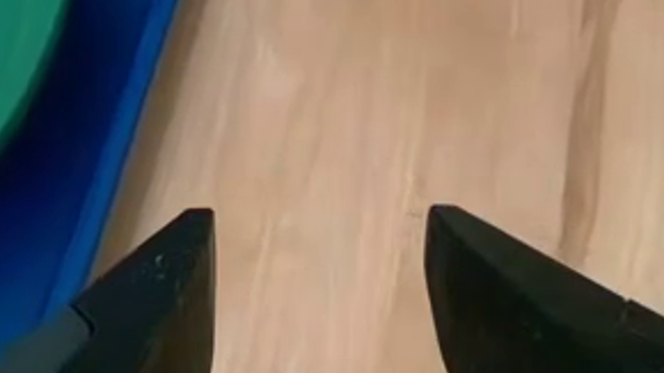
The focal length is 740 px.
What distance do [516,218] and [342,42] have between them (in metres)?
0.090

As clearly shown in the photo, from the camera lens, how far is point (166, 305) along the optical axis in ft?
0.242

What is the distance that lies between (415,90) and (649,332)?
0.656ft

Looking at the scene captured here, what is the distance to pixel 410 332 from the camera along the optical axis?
0.240m

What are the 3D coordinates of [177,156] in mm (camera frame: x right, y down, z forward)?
(-58, -11, 272)

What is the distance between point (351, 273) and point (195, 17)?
4.78 inches

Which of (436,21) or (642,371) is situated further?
(436,21)

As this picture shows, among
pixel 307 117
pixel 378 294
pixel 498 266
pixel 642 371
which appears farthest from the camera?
pixel 307 117

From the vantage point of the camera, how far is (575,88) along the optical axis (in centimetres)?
25.7

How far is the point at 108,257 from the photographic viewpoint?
0.263m

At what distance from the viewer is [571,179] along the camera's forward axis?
0.812ft

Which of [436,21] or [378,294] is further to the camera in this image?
[436,21]

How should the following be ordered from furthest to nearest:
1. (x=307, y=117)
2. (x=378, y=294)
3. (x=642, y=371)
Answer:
(x=307, y=117) → (x=378, y=294) → (x=642, y=371)

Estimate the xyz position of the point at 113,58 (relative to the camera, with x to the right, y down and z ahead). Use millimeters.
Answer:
(-89, -52, 289)

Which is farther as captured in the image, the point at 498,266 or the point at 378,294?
the point at 378,294

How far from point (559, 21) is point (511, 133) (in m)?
0.046

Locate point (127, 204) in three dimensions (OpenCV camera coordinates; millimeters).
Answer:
(-76, 7, 269)

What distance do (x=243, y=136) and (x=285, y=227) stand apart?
0.127 feet

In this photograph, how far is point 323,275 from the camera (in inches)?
9.81

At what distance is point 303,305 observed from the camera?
247mm

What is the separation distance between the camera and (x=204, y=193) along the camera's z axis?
265 millimetres

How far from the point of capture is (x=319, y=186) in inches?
10.23

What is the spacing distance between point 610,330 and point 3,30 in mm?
283
